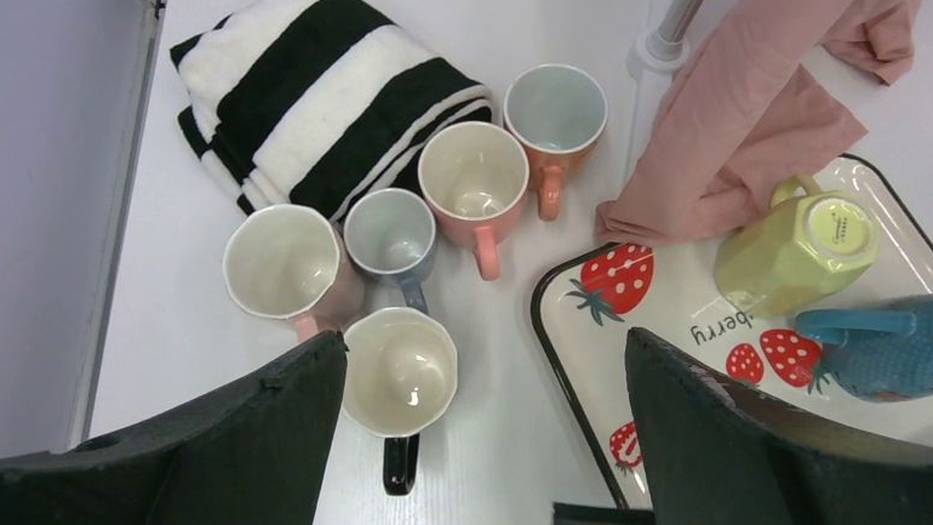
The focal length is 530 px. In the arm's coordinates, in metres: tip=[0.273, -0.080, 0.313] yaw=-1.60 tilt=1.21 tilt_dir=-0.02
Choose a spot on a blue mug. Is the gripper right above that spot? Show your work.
Blue mug: at (904, 352)
Where the gripper would land: (492, 415)
Error right in the image ≈ 0.292 m
Error up in the image ≈ 0.036 m
Image right, in the arm's axes = (cos(yaw), sin(yaw)) = (cos(-1.60), sin(-1.60)) = (-0.029, -1.000)
Image up, in the arm's axes = (-sin(yaw), cos(yaw)) = (1.000, -0.029)
Move = error right × image right + error up × image up = 0.292 × (-0.029, -1.000) + 0.036 × (1.000, -0.029) = (0.028, -0.293) m
New position = tip + move = (0.273, -0.080) + (0.028, -0.293) = (0.301, -0.373) m
Length of the move = √(0.028² + (-0.293)²) = 0.294 m
Lined up (within 0.02 m)? 0.294 ≥ 0.02, so no
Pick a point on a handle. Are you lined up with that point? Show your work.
Handle: at (401, 446)
Where the gripper would land: (492, 415)
Error right in the image ≈ -0.057 m
Error up in the image ≈ -0.026 m
Image right, in the arm's axes = (cos(yaw), sin(yaw)) = (cos(-1.60), sin(-1.60)) = (-0.029, -1.000)
Image up, in the arm's axes = (-sin(yaw), cos(yaw)) = (1.000, -0.029)
Move = error right × image right + error up × image up = -0.057 × (-0.029, -1.000) + (-0.026) × (1.000, -0.029) = (-0.024, 0.058) m
New position = tip + move = (0.273, -0.080) + (-0.024, 0.058) = (0.249, -0.022) m
Length of the move = √((-0.024)² + 0.058²) = 0.063 m
Lined up (within 0.02 m)? 0.063 ≥ 0.02, so no
